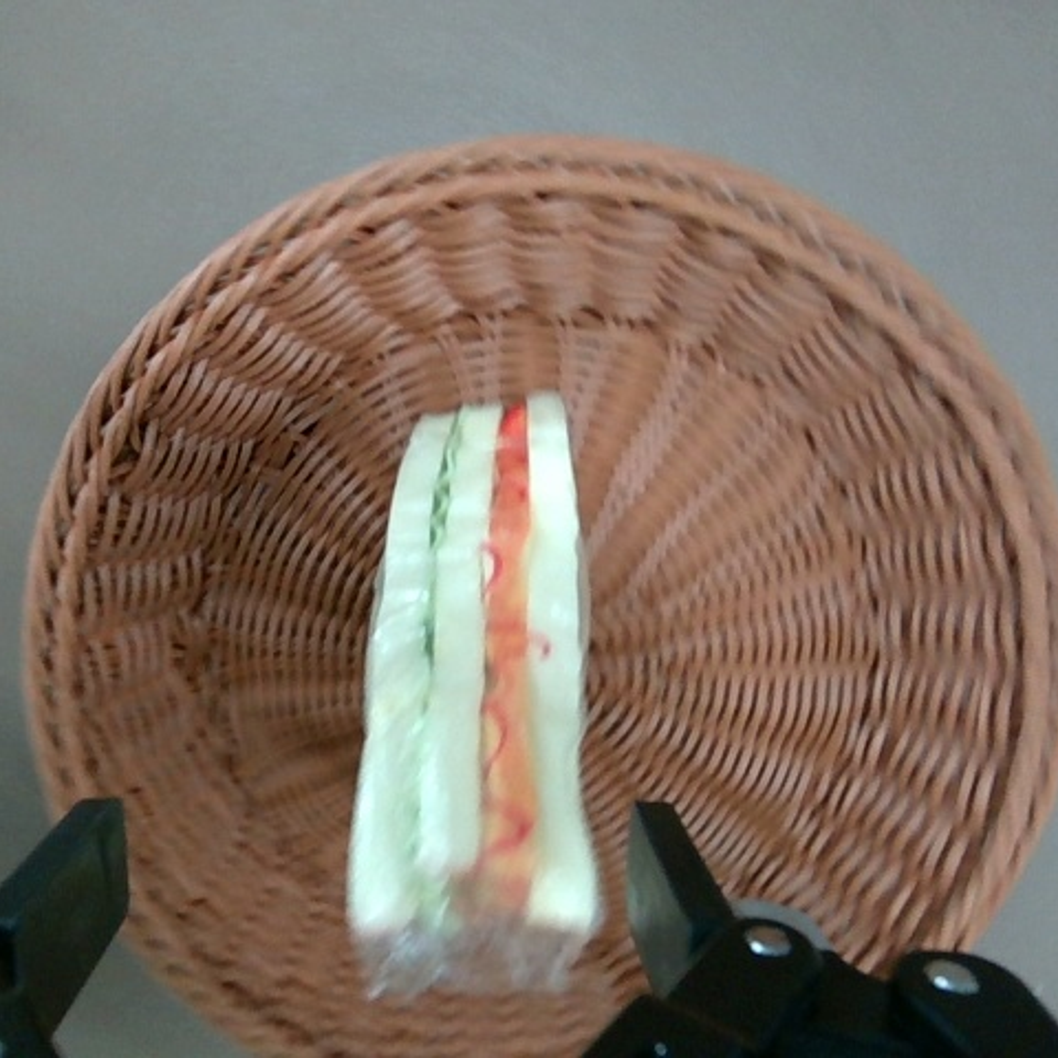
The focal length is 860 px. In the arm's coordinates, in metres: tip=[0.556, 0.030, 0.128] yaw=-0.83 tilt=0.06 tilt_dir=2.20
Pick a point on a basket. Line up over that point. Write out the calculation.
Basket: at (794, 444)
Spot straight below the gripper: (393, 778)
Offset right in the image: about 0.115 m
Offset up in the image: about 0.063 m
Image right, in the arm's axes = (cos(yaw), sin(yaw)) = (cos(-0.83), sin(-0.83)) = (0.675, -0.738)
Image up, in the arm's axes = (-sin(yaw), cos(yaw)) = (0.738, 0.675)
Move = offset right * image right + offset up * image up = 0.115 * (0.675, -0.738) + 0.063 * (0.738, 0.675) = (0.124, -0.042) m
Goal = tip + move = (0.556, 0.030) + (0.124, -0.042) = (0.680, -0.012) m
Distance to move = sqrt(0.124^2 + (-0.042)^2) = 0.131 m
Already lined up (within 0.02 m)? 0.131 >= 0.02, so no
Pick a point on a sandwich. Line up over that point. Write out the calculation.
Sandwich: at (472, 682)
Spot straight below the gripper: (393, 778)
Offset right in the image: about 0.016 m
Offset up in the image: about 0.014 m
Image right, in the arm's axes = (cos(yaw), sin(yaw)) = (cos(-0.83), sin(-0.83)) = (0.675, -0.738)
Image up, in the arm's axes = (-sin(yaw), cos(yaw)) = (0.738, 0.675)
Move = offset right * image right + offset up * image up = 0.016 * (0.675, -0.738) + 0.014 * (0.738, 0.675) = (0.021, -0.002) m
Goal = tip + move = (0.556, 0.030) + (0.021, -0.002) = (0.577, 0.028) m
Distance to move = sqrt(0.021^2 + (-0.002)^2) = 0.021 m
Already lined up (within 0.02 m)? 0.021 >= 0.02, so no
